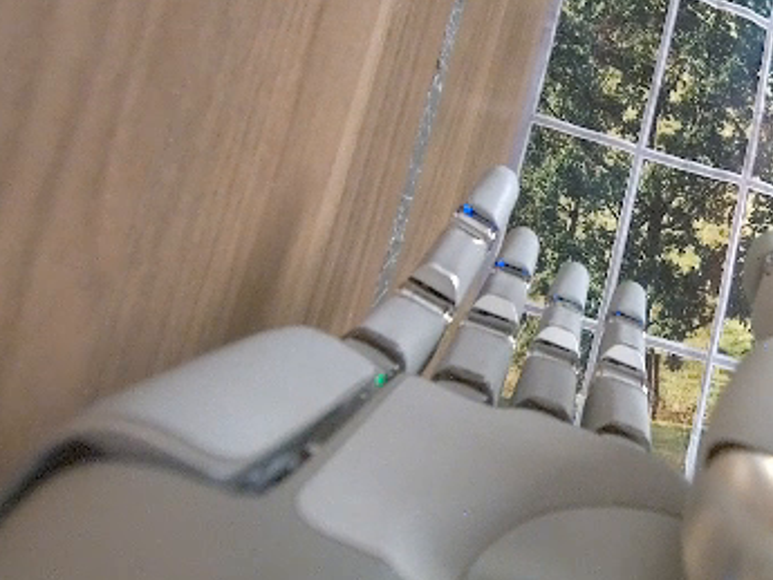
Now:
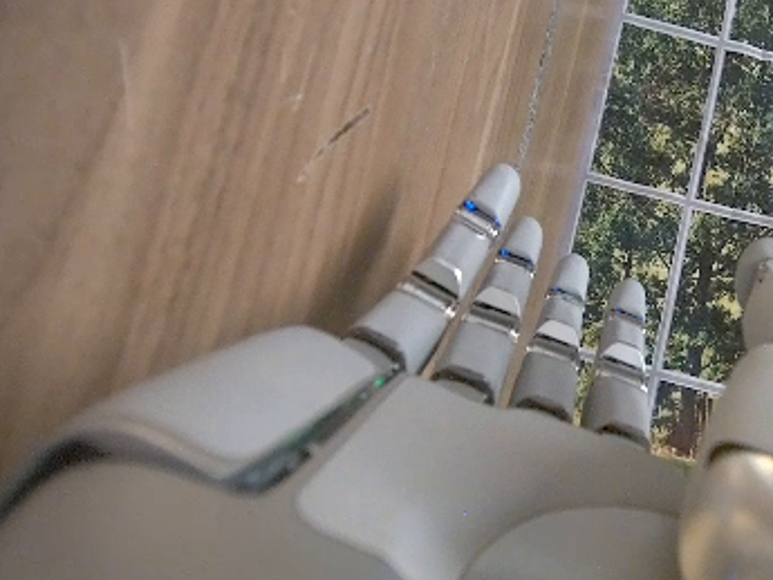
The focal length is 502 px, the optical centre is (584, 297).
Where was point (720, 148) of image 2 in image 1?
[673, 97]
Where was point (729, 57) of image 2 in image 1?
[684, 2]
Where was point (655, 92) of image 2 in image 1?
[607, 33]
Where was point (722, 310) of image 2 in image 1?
[671, 264]
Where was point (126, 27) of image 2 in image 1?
out of view
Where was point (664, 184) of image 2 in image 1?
[614, 130]
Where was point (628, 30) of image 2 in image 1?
out of view
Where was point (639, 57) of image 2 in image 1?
out of view
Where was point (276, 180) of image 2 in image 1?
out of view
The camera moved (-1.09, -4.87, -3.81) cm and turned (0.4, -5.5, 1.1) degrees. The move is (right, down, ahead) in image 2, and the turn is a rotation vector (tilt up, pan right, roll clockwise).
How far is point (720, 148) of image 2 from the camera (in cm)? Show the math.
Match in image 1: (673, 97)
Lens distortion: small, but non-square pixels can throw off triangulation
Depth ≈ 62.6 cm
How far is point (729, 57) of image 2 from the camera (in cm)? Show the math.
Match in image 1: (684, 2)
Lens distortion: small, but non-square pixels can throw off triangulation
Depth ≈ 64.0 cm
